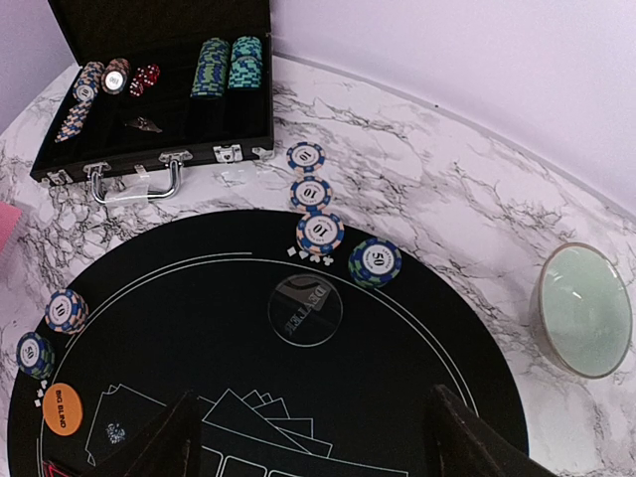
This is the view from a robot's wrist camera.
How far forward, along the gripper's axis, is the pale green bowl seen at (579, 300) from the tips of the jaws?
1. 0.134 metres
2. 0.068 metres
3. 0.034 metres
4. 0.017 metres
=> 1
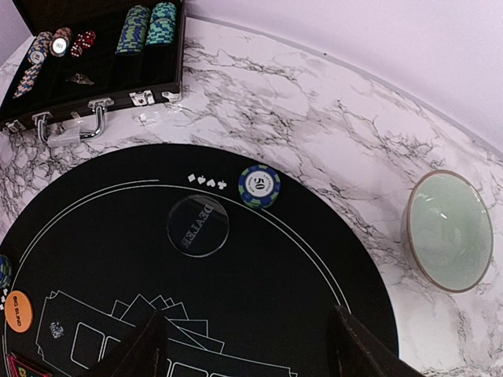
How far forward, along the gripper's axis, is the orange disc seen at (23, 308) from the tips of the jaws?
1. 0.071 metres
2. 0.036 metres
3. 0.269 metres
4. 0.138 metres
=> 1
